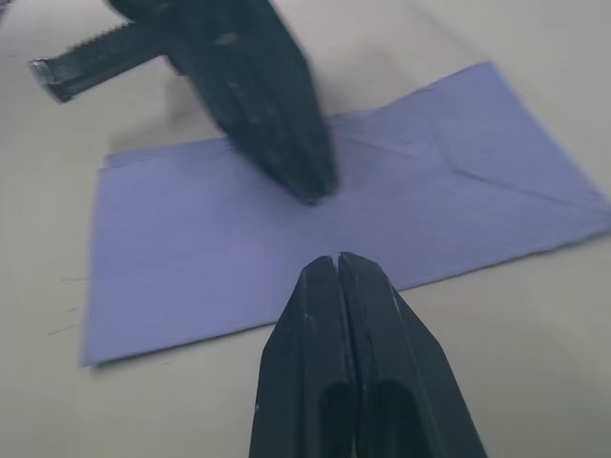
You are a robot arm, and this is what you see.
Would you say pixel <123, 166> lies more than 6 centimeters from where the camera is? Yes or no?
yes
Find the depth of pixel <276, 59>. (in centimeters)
about 10.9 centimeters
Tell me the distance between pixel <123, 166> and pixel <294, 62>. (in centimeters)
about 7.2 centimeters
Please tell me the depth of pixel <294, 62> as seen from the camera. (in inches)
about 4.3 inches
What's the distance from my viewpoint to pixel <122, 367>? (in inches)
about 3.7 inches
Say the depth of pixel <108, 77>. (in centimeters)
about 12.9 centimeters
